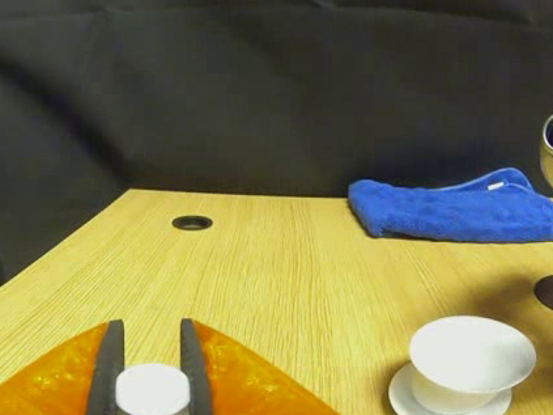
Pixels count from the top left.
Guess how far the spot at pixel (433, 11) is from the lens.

53.4 centimetres

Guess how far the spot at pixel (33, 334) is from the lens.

26.8 centimetres

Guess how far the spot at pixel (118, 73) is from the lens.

57.9 centimetres

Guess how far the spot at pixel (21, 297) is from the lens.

31.4 centimetres

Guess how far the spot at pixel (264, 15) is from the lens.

55.4 centimetres

